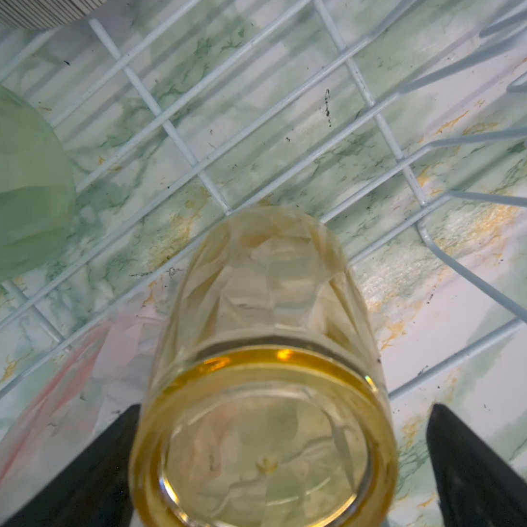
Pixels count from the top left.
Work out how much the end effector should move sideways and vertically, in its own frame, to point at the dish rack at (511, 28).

It's 11.3 cm to the right and 10.1 cm up in the gripper's frame.

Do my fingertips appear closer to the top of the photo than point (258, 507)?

Yes.

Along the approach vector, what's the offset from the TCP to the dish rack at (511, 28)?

Estimated 12.3 cm.

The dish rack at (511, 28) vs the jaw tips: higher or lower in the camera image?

In the camera image, the dish rack at (511, 28) appears higher than the jaw tips.

